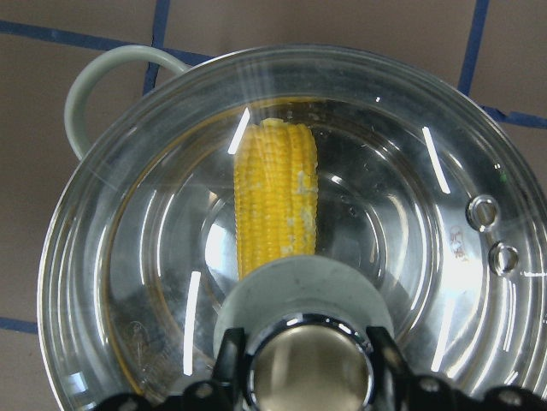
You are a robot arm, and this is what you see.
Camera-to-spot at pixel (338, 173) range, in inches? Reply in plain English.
10.5 inches.

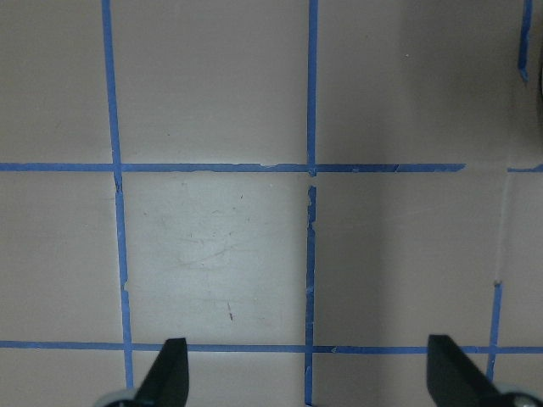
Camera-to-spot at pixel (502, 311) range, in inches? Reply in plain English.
20.0 inches.

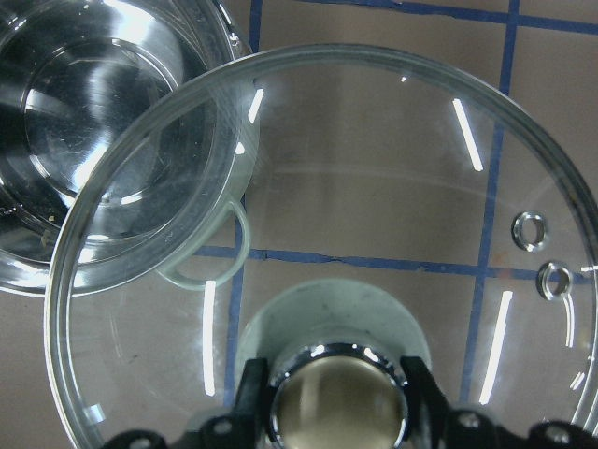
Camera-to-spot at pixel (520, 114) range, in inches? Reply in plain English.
6.8 inches.

